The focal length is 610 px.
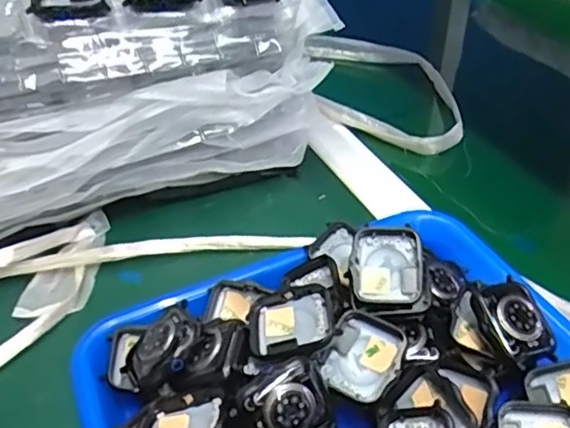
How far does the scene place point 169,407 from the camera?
0.969 ft

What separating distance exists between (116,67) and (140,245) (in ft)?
0.390

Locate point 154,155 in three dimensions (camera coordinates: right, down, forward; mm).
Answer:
(-92, -41, 426)

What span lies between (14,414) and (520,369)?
0.289 m

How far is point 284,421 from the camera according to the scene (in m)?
0.282

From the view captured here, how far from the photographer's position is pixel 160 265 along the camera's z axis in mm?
416

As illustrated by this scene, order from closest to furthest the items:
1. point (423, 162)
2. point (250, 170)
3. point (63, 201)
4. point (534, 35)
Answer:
1. point (63, 201)
2. point (250, 170)
3. point (423, 162)
4. point (534, 35)

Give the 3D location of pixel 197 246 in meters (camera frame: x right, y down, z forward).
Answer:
(-0.060, 0.023, 0.415)

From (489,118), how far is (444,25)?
7.75 inches

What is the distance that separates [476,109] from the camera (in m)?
0.843

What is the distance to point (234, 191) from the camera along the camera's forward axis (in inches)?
18.51

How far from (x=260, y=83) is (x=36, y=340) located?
225 millimetres

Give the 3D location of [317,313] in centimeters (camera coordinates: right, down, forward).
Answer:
(1.6, 5.0, 30.7)

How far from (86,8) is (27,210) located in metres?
0.139

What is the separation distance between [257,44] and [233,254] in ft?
0.470

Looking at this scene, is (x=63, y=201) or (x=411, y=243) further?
(x=63, y=201)

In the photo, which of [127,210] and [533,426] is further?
[127,210]

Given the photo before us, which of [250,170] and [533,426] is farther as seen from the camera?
[250,170]

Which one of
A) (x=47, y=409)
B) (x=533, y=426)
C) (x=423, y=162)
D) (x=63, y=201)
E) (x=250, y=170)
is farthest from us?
(x=423, y=162)

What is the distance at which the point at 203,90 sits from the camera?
403mm

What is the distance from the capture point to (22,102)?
1.255ft

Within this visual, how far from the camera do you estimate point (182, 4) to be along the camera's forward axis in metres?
0.385

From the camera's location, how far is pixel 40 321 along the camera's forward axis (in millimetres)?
365
